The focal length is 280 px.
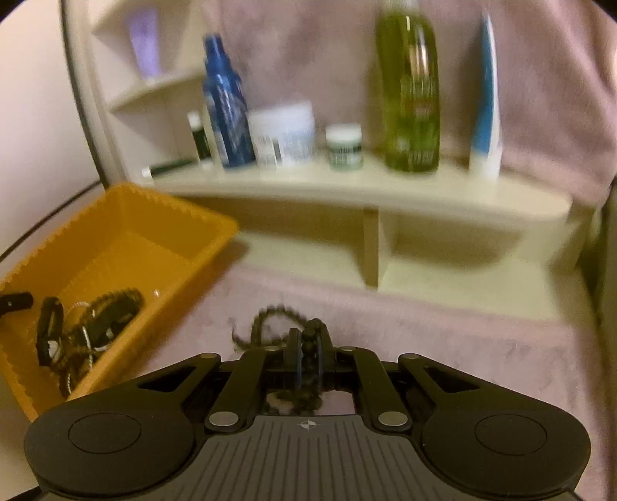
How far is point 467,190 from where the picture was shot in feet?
0.612

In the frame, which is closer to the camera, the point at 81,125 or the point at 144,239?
the point at 144,239

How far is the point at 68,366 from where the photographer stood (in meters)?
0.202

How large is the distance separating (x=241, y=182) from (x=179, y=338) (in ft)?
0.517

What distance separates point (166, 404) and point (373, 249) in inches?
8.35

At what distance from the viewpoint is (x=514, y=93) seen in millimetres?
160

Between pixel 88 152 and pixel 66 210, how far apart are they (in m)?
0.125

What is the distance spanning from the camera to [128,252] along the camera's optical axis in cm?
33.0

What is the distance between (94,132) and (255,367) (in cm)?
60.1

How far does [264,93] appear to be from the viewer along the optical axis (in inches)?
10.33

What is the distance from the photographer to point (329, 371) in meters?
0.089

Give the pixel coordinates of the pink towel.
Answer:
[444,339]

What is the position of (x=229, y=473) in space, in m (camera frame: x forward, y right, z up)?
(0.041, -0.014, -0.037)

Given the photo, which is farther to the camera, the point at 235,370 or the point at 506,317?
the point at 506,317

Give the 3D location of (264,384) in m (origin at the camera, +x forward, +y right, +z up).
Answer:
(0.080, -0.013, -0.034)

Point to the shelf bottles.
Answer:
(411, 89)

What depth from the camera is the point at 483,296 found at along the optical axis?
235mm

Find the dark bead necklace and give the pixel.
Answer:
(284,320)

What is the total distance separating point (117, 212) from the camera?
0.328m

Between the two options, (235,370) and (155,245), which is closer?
(235,370)
